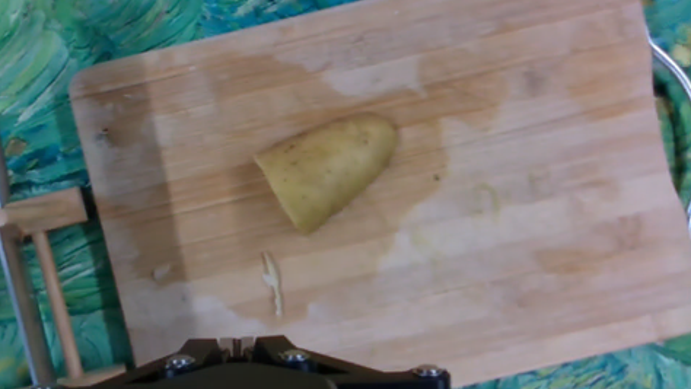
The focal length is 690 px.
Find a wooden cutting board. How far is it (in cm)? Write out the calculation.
Location: (502, 265)
Opposite edges: (113, 261), (660, 135)
Size in the image = √((660 - 113)² + (261 - 135)²) = 561 px
True size ≈ 31.7 cm
Distance from the camera = focal length · true size / size in the image = 690 · 31.7 / 561 = 39.0 cm
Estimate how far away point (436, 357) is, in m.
0.390
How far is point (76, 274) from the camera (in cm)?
40.5
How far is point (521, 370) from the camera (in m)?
0.391
